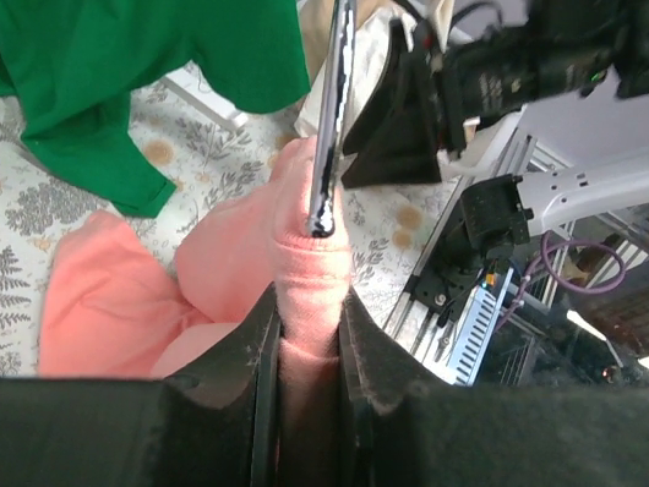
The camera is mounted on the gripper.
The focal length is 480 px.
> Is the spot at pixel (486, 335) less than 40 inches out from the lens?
yes
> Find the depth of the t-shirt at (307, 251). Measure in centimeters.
11.0 centimeters
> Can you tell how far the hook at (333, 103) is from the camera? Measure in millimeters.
97 millimeters
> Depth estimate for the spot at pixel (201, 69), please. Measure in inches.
20.8 inches
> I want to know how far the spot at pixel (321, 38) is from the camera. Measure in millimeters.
591 millimeters
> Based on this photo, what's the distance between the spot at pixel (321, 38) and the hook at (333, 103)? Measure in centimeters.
54.5 centimeters
